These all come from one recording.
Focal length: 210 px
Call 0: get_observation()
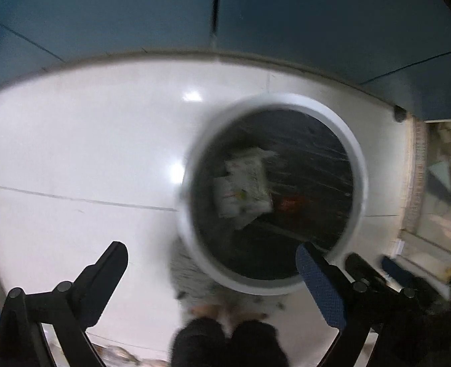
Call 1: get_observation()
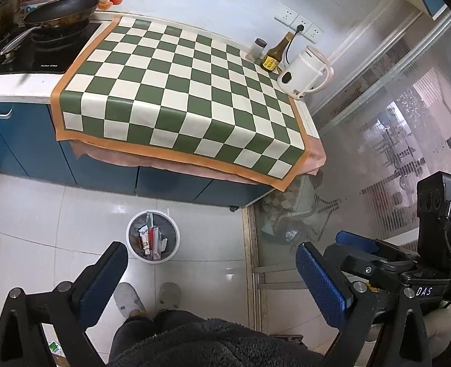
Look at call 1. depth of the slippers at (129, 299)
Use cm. 82.7 centimeters
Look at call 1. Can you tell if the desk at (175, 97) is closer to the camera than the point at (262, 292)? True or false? True
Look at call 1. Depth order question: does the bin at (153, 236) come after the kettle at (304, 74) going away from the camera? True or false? True
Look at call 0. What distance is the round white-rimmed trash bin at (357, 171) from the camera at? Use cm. 22.8 centimeters
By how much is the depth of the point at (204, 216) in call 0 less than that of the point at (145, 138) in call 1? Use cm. 26.6 centimeters
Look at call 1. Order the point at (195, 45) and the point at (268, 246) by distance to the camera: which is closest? The point at (195, 45)
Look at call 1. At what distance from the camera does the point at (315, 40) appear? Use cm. 77.0 centimeters
